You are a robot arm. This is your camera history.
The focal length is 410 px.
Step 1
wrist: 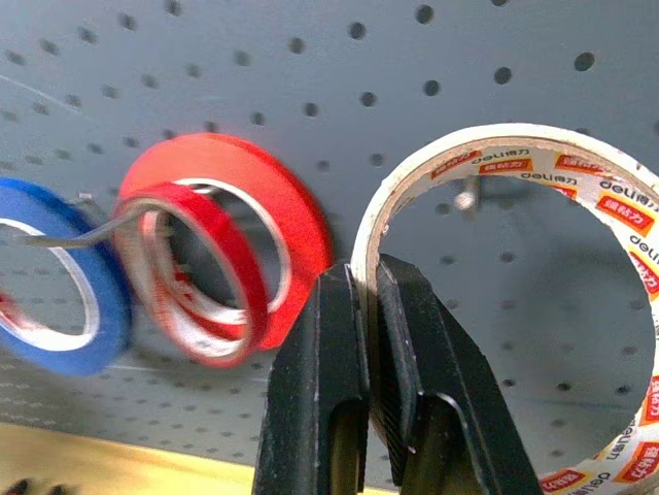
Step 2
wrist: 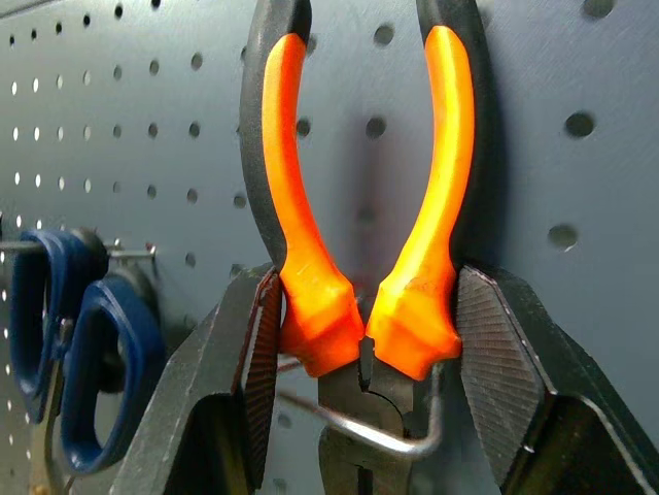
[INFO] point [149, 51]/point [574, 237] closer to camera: point [574, 237]
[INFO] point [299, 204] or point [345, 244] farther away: point [345, 244]
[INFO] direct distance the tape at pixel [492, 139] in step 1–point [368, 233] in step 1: 3 centimeters
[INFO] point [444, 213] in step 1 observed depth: 16 centimeters
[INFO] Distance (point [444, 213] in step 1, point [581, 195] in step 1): 6 centimeters
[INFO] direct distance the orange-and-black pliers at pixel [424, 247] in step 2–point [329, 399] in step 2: 4 centimeters
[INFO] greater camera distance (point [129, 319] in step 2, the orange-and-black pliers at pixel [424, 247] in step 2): point [129, 319] in step 2
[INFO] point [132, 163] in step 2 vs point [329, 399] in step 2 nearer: point [329, 399] in step 2
